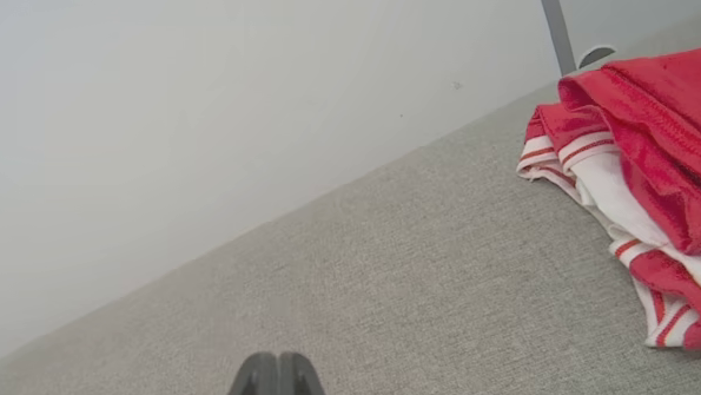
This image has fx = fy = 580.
Tell me by how much point <43, 234> is farther from the camera than point <619, 248>. Measure in centimetres. No need to be exact.
Around 42 cm.
Depth-wise, which is further back, point <485, 71> or point <608, 192>?
Point <485, 71>.
Find the depth of point <555, 186>. Measure in centimetres. No need to be exact.
Around 33 cm.
Report the depth value at point <686, 201>. Measure in centimetres. No need to be exact.
Around 24 cm.
Depth reading at point <278, 232>? Measure in centimetres. No need to be exact.
Around 45 cm.
Estimate the true distance between point <485, 71> and point <686, 201>. Measure in centimetres. No need to be exact.
Around 45 cm.
